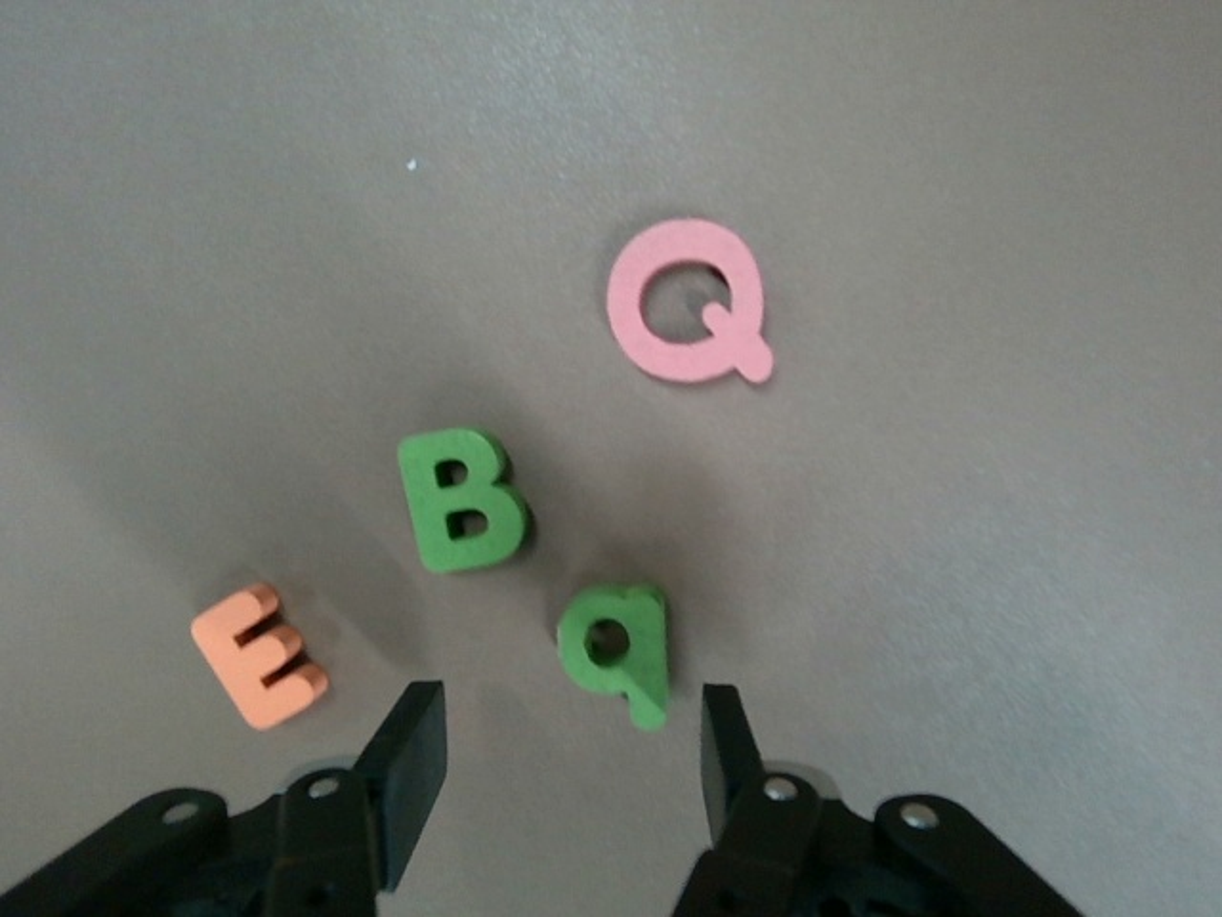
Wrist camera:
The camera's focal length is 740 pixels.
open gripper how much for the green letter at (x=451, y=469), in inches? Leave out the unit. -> 0.9
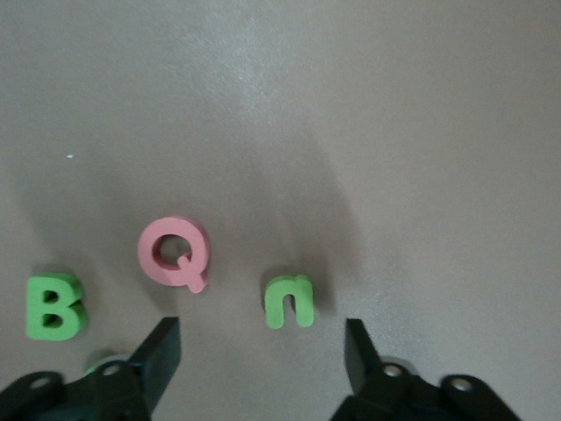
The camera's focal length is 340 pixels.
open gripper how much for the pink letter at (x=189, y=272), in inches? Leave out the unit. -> 1.3
